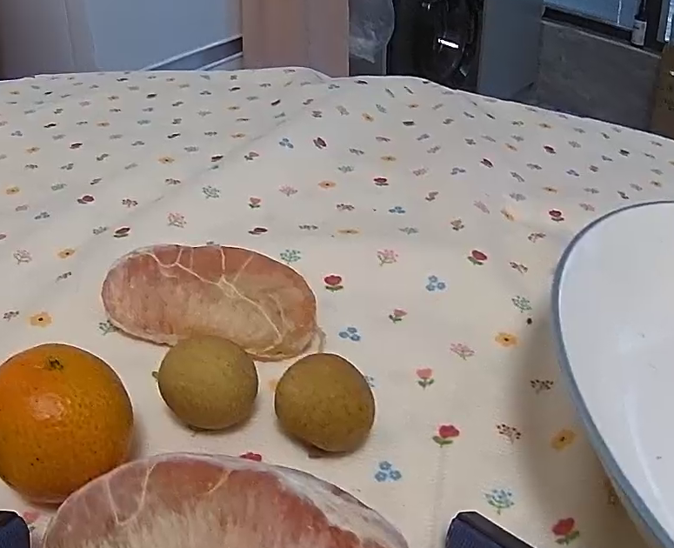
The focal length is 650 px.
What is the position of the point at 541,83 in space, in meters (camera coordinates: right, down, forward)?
(0.885, -0.821, 2.607)

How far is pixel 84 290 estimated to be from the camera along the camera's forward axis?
0.225 meters

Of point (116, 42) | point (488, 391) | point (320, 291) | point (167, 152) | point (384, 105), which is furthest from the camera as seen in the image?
point (116, 42)

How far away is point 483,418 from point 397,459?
31mm

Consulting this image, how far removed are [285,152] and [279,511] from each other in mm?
211

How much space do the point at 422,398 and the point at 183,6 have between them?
0.963 metres

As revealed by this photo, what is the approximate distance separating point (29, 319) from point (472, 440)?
155 millimetres

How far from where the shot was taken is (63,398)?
14.4 cm

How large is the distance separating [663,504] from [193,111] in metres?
0.332

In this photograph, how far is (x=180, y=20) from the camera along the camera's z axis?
994mm

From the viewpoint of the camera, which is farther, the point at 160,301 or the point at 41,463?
the point at 160,301

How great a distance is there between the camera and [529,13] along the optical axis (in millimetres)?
2312

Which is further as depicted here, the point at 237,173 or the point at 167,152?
the point at 167,152

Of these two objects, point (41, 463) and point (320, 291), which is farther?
point (320, 291)

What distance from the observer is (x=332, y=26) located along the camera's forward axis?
1199 millimetres

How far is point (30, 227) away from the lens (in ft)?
0.863

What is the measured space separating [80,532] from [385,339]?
0.118 meters

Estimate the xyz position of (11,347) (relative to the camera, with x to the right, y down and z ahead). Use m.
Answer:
(-0.110, 0.023, 0.199)

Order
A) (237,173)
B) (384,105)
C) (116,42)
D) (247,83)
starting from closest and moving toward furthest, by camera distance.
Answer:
(237,173)
(384,105)
(247,83)
(116,42)

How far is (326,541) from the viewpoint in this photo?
5.16 inches

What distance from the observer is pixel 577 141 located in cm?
37.8

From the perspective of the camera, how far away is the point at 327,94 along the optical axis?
14.98 inches

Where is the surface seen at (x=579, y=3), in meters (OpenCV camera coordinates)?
(1.047, -1.151, 2.443)
